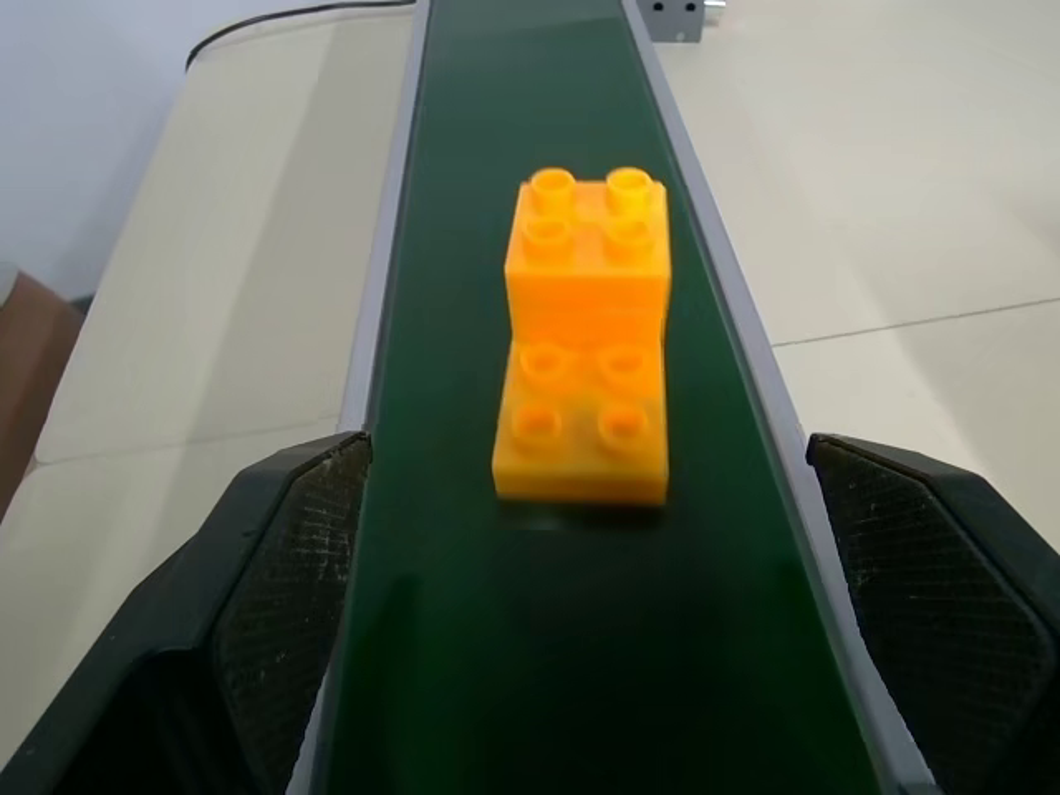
> I'm curious how wide the stepped yellow-orange block @ (582, 358) is.
0.027 m
> Distance of the stepped yellow-orange block @ (582, 358) from the lens?
0.116 m
> real length of the stepped yellow-orange block @ (582, 358)?
0.061 m
